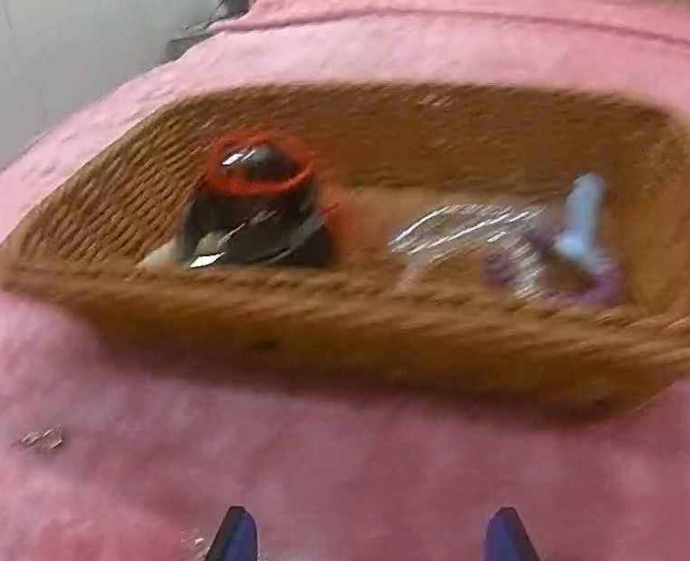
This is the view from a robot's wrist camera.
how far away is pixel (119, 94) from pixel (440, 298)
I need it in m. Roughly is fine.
0.64
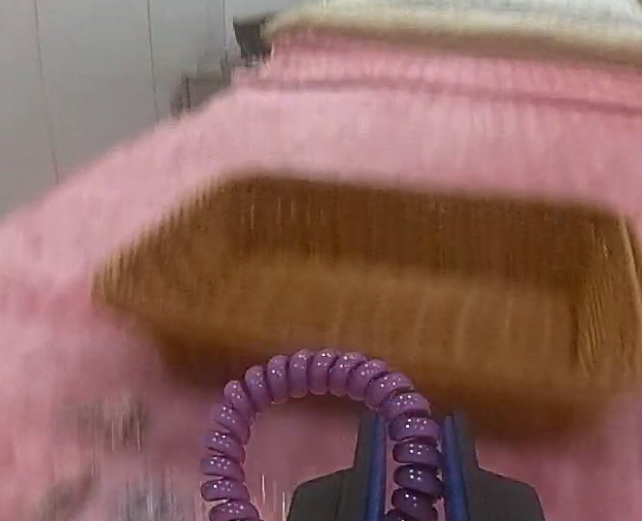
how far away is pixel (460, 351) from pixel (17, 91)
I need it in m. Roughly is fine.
1.35
